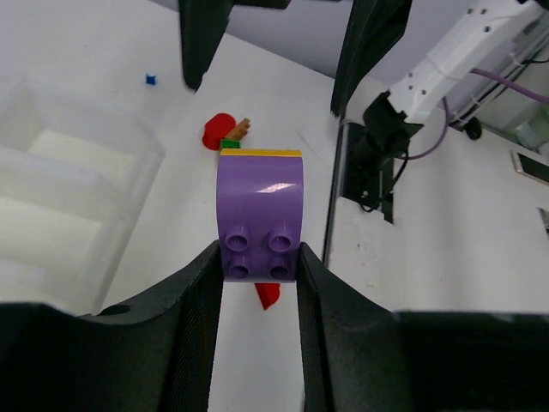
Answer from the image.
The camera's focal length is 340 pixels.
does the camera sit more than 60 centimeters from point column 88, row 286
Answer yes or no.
no
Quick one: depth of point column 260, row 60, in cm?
Approximately 72.8 centimeters.
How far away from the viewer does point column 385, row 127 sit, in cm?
Depth: 53.2 centimeters.
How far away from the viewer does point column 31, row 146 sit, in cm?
Approximately 46.1 centimeters.
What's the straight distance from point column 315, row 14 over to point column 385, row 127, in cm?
approx 35.3 centimeters
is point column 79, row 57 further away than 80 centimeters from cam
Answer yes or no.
no
